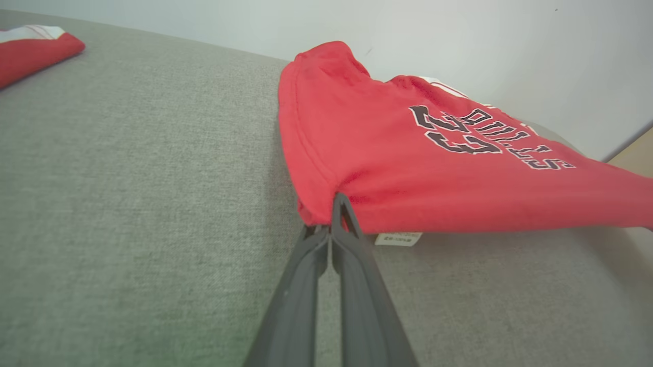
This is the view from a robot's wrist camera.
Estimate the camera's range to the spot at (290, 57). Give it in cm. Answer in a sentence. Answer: The spot at (290, 57) lies at roughly 45.4 centimeters from the camera.
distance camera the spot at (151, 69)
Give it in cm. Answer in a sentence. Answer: The spot at (151, 69) lies at roughly 19.6 centimeters from the camera.
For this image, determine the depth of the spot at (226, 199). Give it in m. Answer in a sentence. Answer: Looking through the camera, the spot at (226, 199) is about 0.136 meters away.
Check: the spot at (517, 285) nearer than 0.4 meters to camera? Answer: Yes.
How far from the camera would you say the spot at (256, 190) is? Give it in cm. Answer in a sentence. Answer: Looking through the camera, the spot at (256, 190) is about 14.5 centimeters away.
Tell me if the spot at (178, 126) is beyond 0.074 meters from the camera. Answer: Yes.
